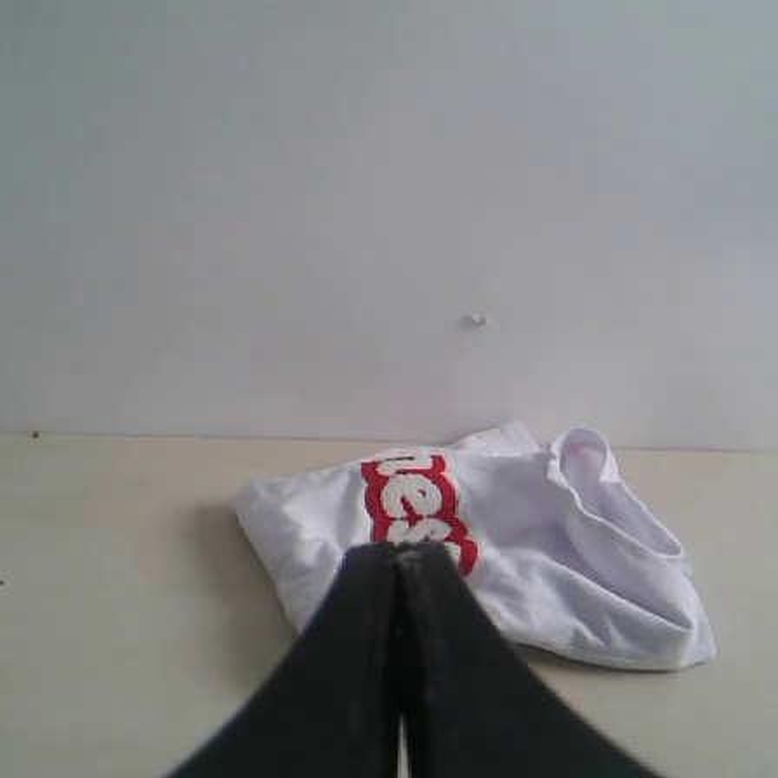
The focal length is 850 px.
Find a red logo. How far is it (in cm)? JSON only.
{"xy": [410, 490], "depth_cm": 64.3}
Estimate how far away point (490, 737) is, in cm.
7.1
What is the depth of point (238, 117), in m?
0.634
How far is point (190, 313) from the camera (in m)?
0.716
